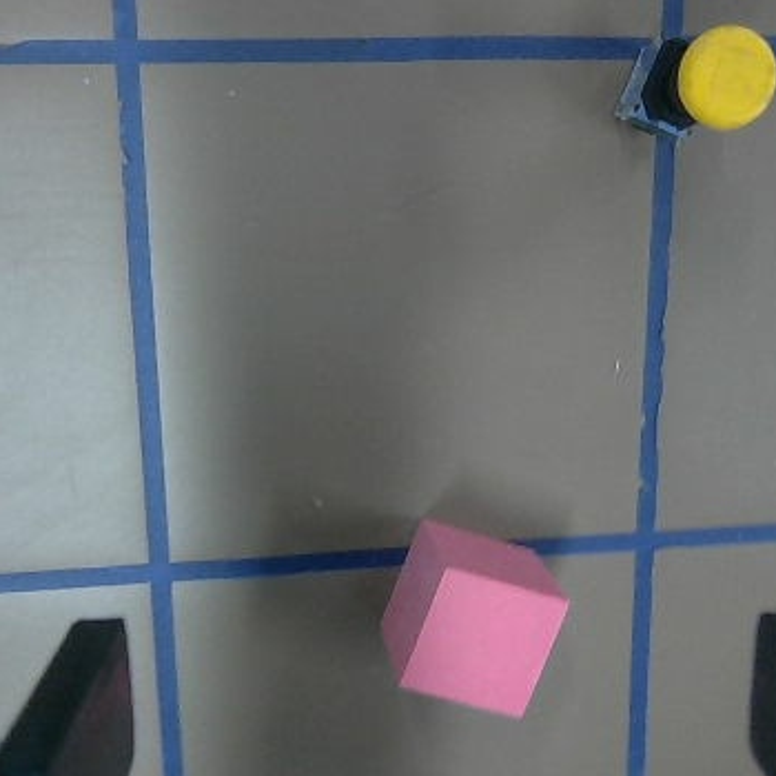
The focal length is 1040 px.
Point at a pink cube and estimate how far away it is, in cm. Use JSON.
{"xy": [477, 608], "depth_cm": 44.2}
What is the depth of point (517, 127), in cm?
45.9
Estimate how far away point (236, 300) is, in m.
0.460
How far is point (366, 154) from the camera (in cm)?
45.3
